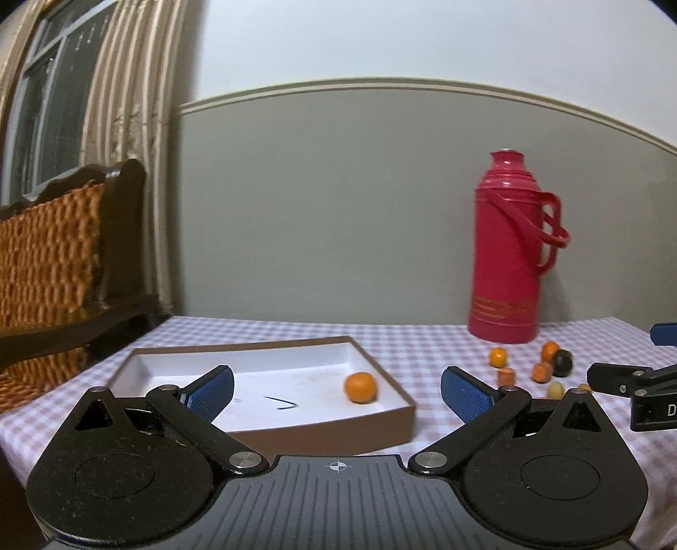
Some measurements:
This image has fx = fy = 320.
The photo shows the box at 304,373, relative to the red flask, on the left.
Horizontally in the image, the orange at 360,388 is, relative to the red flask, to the left.
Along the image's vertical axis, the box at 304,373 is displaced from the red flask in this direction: down.
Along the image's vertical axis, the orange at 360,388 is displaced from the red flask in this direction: down.
